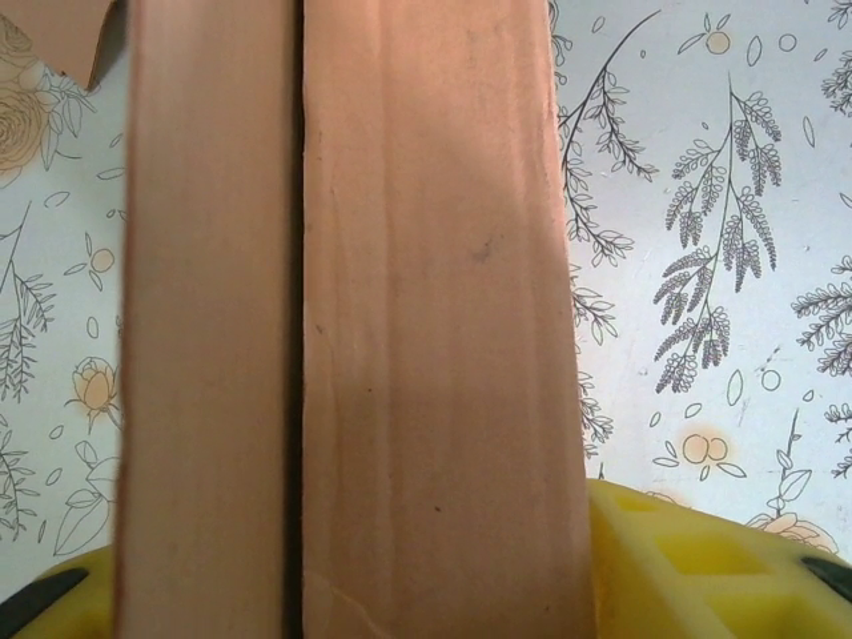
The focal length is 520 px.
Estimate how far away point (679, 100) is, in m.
0.179
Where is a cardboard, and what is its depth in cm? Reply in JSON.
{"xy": [445, 531], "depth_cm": 6.7}
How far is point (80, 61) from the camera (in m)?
0.202
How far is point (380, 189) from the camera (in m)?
0.075
